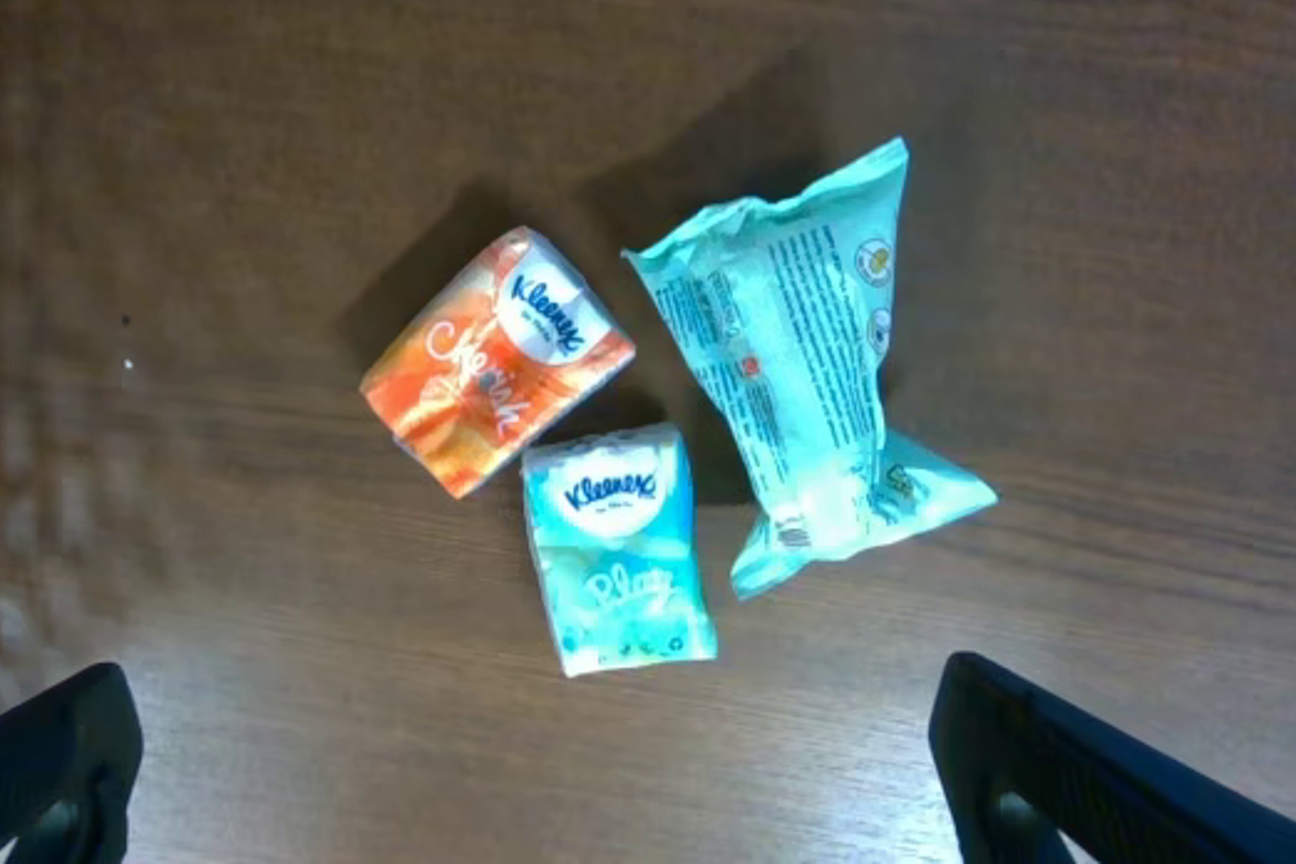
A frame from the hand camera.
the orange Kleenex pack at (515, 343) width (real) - 0.053 m.
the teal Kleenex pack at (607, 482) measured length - 0.076 m.
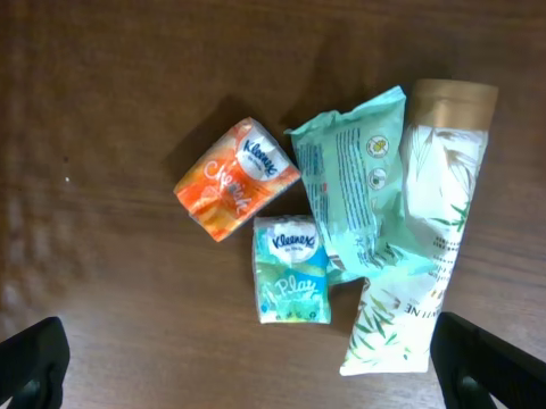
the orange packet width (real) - 0.052 m.
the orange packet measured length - 0.077 m.
